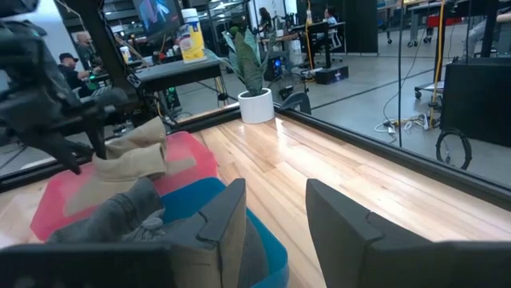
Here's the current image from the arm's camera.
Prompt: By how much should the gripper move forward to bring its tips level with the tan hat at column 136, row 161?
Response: 24.6 centimeters along the approach axis.

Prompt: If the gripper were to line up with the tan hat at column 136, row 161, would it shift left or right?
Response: Easy: left.

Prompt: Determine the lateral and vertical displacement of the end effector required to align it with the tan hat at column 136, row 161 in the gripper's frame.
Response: The gripper should go 18.1 centimeters to the left and 9.7 centimeters down.

